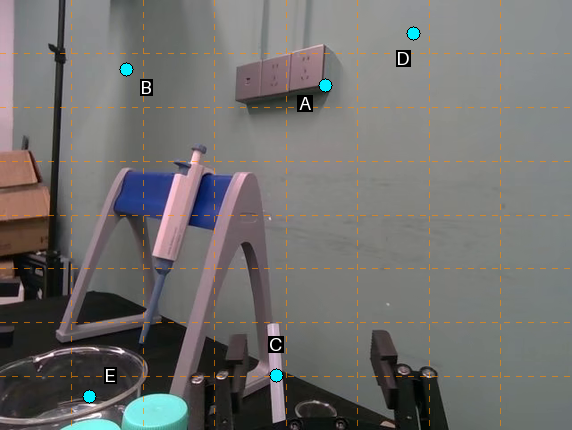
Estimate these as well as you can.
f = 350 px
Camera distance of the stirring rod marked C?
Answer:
19.3 cm
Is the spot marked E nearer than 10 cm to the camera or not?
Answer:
no
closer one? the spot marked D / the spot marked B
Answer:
the spot marked D
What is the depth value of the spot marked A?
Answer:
75.0 cm
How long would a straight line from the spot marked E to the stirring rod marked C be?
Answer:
16.7 cm
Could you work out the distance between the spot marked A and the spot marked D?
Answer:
19.2 cm
